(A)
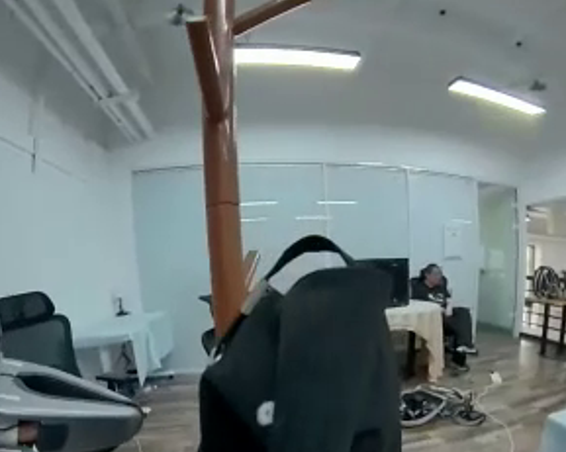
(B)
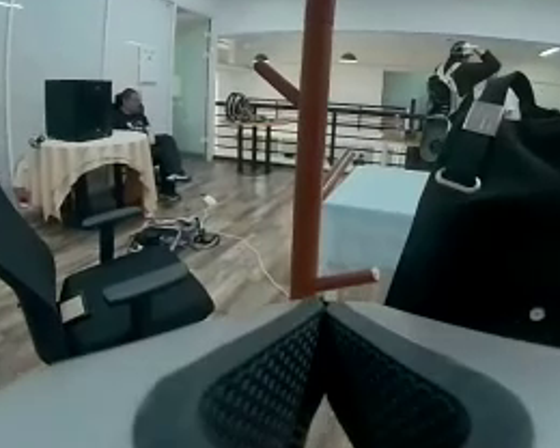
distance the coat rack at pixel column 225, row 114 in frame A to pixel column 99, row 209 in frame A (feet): 10.5
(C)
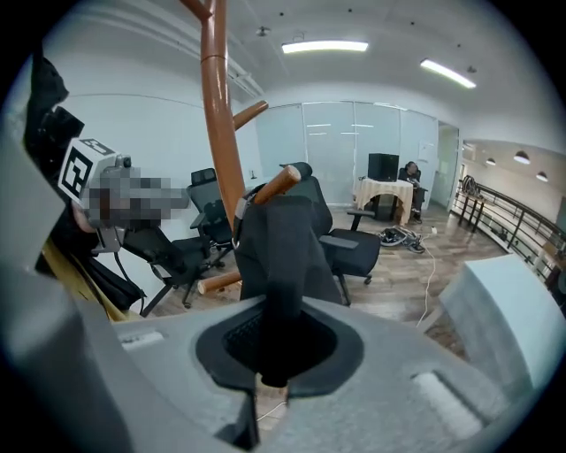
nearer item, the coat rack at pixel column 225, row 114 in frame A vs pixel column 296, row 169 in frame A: coat rack at pixel column 225, row 114 in frame A
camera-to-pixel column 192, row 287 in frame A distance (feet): 10.4
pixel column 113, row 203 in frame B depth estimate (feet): 9.9
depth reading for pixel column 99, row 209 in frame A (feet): 9.5
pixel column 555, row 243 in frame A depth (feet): 11.4
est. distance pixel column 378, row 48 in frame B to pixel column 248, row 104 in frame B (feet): 6.8
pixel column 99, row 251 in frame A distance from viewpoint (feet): 9.1
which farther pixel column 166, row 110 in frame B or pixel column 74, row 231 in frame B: pixel column 166, row 110 in frame B
